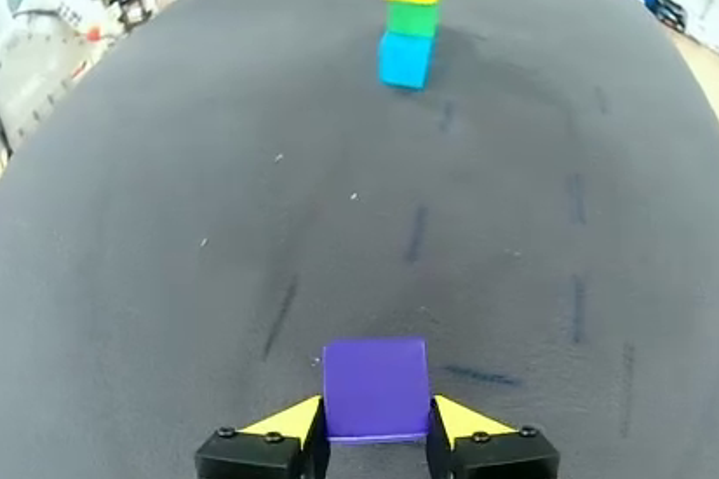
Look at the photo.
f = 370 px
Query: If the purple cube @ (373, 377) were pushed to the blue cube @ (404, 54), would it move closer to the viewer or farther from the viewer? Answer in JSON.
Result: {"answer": "farther"}
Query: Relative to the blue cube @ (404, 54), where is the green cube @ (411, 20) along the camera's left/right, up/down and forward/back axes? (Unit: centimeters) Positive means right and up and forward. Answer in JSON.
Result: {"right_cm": 0.4, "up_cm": 1.6, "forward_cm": -1.9}
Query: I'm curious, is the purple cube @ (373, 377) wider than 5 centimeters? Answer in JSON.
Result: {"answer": false}
